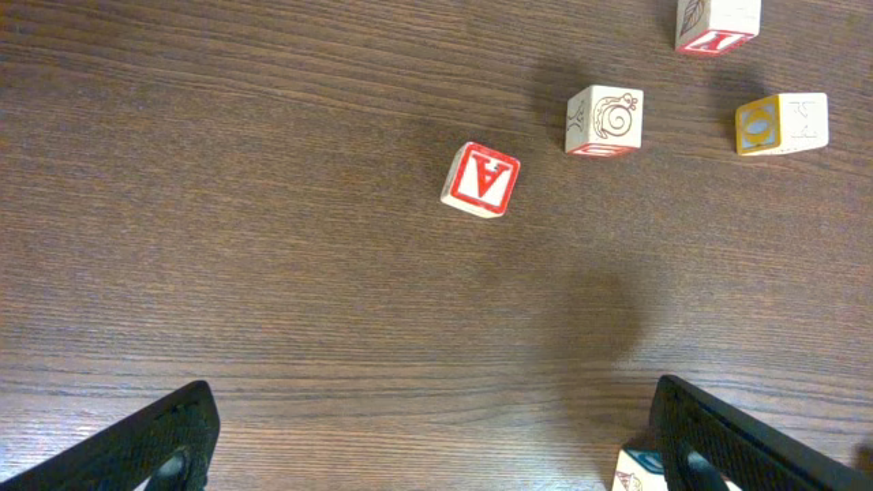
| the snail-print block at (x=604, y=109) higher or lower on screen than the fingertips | Higher. |
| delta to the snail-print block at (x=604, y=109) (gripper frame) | 0.09 meters right; 0.03 meters up; 0.17 meters forward. |
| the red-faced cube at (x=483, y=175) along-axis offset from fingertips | 0.15 meters. |
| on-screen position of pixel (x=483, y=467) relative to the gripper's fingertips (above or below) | Below. |
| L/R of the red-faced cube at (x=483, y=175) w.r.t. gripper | Right. |
